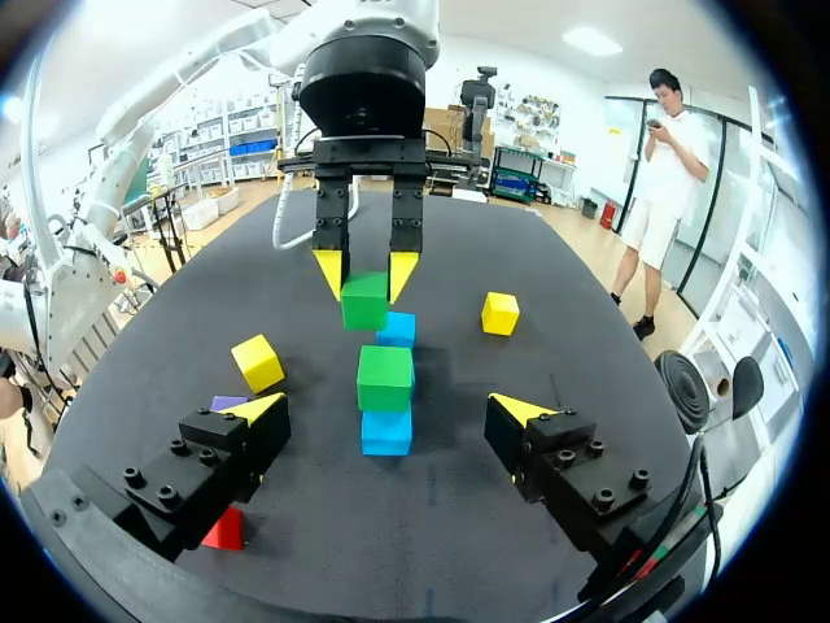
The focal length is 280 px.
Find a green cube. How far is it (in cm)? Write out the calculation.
Location: (384, 369)
Edges: (357, 378), (411, 378)
Apparent size = 411 - 357 = 54 px
True size ≈ 3.0 cm
Distance = focal length * true size / apparent size = 280 * 3.0 / 54 = 15.6 cm
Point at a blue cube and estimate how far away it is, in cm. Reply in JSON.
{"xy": [387, 431], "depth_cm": 15.1}
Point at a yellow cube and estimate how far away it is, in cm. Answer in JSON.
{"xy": [254, 356], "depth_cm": 18.5}
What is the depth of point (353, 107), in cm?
11.7
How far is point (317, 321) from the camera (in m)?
0.264
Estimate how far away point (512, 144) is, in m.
3.580
